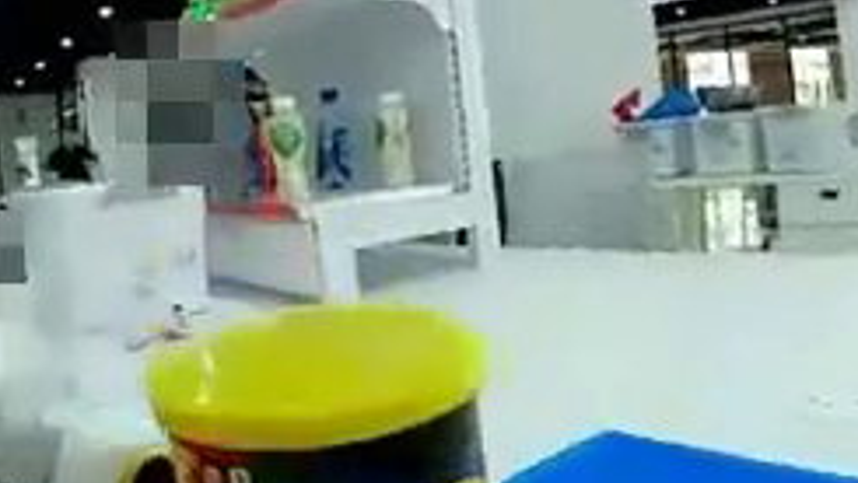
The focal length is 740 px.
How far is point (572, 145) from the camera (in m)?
2.992
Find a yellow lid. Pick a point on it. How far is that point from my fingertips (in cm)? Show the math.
Where the fingertips would meet: at (432, 467), depth ≈ 12.8 cm
Yellow lid: at (313, 376), depth ≈ 13.3 cm
Ahead = object depth − fingertip depth = 13.3 − 12.8 = 0.5 cm
Right of the fingertips ≈ -2.2 cm
Down from the fingertips ≈ -1.6 cm
Straight-line distance = √(ahead² + right² + down²) = √(0.5² + (-2.2)² + (-1.6)²) = 2.8 cm
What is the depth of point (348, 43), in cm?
148.7
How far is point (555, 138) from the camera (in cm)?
293.0
